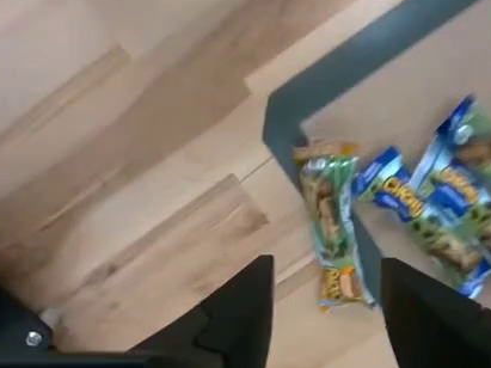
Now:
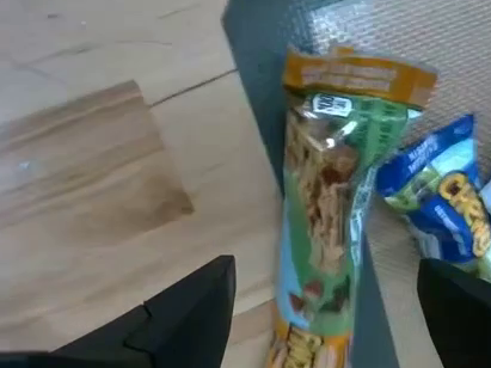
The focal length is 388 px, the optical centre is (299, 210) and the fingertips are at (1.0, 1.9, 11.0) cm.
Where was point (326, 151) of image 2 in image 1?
[317, 185]
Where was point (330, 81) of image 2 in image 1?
[313, 153]
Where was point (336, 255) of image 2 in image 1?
[334, 229]
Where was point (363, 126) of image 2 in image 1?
[331, 170]
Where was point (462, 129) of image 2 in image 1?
[389, 155]
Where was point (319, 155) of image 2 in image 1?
[315, 188]
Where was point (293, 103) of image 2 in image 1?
[300, 167]
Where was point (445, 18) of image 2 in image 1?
[371, 101]
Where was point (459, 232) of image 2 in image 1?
[400, 207]
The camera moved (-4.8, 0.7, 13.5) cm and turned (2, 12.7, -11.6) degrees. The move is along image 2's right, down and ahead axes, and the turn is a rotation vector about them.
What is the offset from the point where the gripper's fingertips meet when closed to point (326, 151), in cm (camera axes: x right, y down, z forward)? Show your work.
Match in image 1: (317, 185)
Lens distortion: small
With the camera's turn undone = (317, 185) rotated by (-2, -12.7, 11.6) degrees = (234, 194)
Disparity in x = 234 - 326 = -92 px
Pixels from centre = 234 - 299 = -65 px
Depth = (focal length × move right - pixels from centre × move ahead) / disparity = (388 × (-4.8) - (-65) × 13.5) / (-92) = (-1862.4 - (-877.5)) / (-92) = -984.9 / (-92) = 10.7 cm
Right of the camera = (x - centre x) × depth / focal length = (326 - 299) × 10.7 / 388 = 0.7 cm
Down from the camera = (y - centre y) × depth / focal length = (151 - 210) × 10.7 / 388 = -1.6 cm
From the fingertips = (right, down, depth) - fingertips = (0.7, -1.6, 10.7) - (1.0, 1.9, 11.0) = (-0.3, -3.5, -0.3) cm
Would closing now pinch that exact spot? no
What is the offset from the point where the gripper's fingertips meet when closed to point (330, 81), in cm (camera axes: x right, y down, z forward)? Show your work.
Match in image 1: (313, 153)
Lens distortion: small
With the camera's turn undone = (313, 153) rotated by (-2, -12.7, 11.6) degrees = (237, 161)
Disparity in x = 237 - 330 = -93 px
Pixels from centre = 237 - 299 = -62 px
Depth = (focal length × move right - pixels from centre × move ahead) / disparity = (388 × (-4.8) - (-62) × 13.5) / (-93) = (-1862.4 - (-837)) / (-93) = -1025.4 / (-93) = 11.0 cm
Right of the camera = (x - centre x) × depth / focal length = (330 - 299) × 11.0 / 388 = 0.9 cm
Down from the camera = (y - centre y) × depth / focal length = (81 - 210) × 11.0 / 388 = -3.7 cm
From the fingertips = (right, down, depth) - fingertips = (0.9, -3.7, 11.0) - (1.0, 1.9, 11.0) = (-0.1, -5.6, 0.0) cm
Would closing now pinch that exact spot? no
